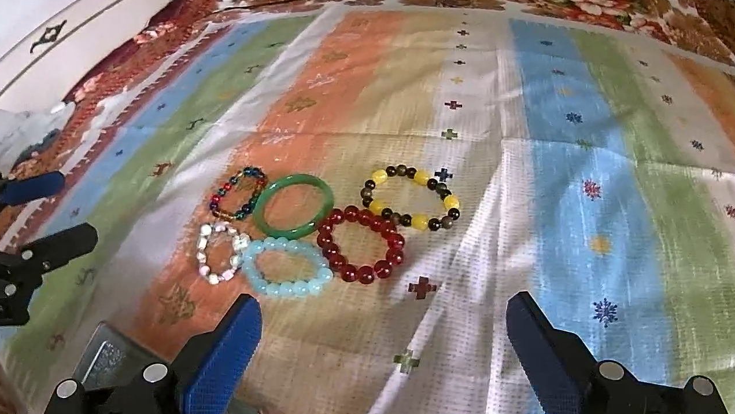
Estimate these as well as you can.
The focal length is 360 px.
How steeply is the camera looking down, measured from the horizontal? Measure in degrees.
48
